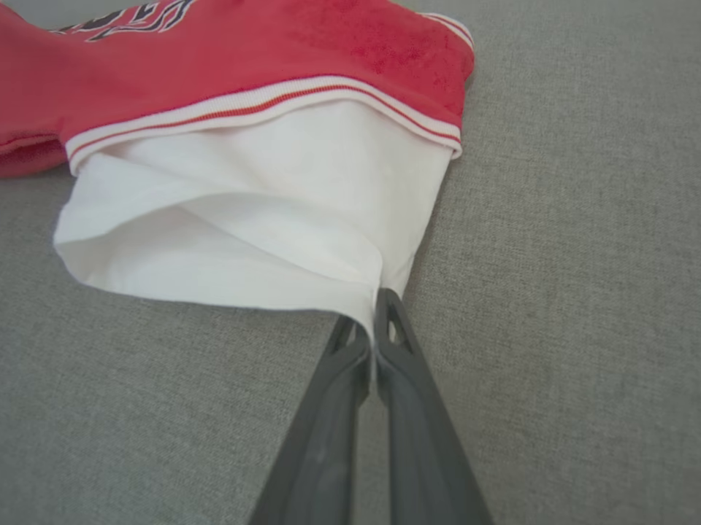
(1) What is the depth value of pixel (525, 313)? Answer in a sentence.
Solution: It's about 12.0 cm away.
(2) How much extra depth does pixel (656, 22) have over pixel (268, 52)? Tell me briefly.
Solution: 4.6 cm behind.
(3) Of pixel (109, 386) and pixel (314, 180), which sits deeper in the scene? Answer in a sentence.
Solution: My answer is pixel (109, 386).
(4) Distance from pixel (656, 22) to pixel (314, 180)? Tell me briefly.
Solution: Estimated: 23.5 cm.
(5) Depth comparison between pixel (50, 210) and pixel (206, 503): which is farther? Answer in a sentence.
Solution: Pixel (50, 210), it's more distant.
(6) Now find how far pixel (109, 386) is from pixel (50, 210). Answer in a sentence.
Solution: I get 10.8 cm.
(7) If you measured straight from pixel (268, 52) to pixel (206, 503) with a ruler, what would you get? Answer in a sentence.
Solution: The distance is about 16.1 cm.
